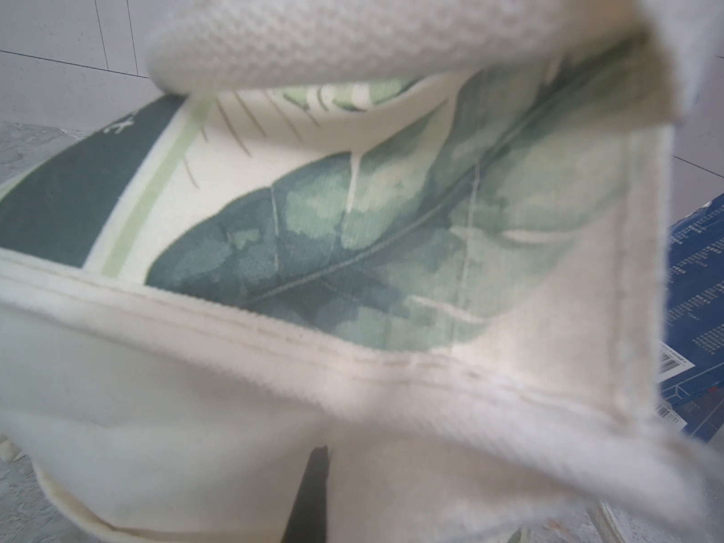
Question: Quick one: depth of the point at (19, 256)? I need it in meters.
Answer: 0.061

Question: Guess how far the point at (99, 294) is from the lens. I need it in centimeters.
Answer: 5.8

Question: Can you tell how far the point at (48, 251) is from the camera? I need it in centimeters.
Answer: 6.1

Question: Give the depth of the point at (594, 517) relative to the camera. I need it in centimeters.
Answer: 23.4

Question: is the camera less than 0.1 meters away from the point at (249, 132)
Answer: yes

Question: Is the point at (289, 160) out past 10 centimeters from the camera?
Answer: no

